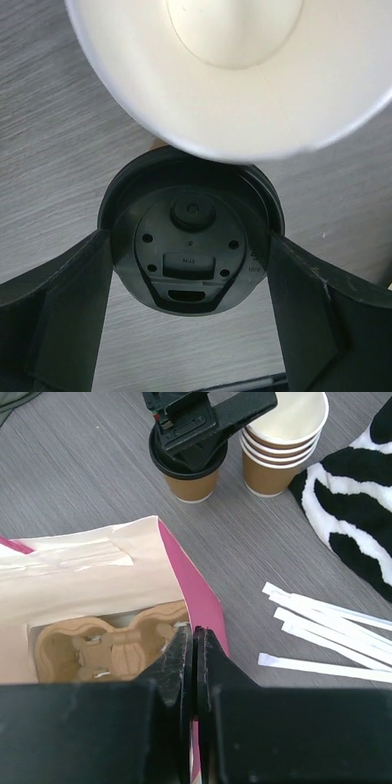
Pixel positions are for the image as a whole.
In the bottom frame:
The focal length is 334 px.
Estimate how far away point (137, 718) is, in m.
0.04
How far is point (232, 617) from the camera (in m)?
0.42
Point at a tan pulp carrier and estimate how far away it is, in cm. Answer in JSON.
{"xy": [104, 648], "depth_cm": 35.5}
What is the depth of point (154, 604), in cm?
35.7
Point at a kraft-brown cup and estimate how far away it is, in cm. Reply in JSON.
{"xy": [192, 484], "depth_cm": 38.9}
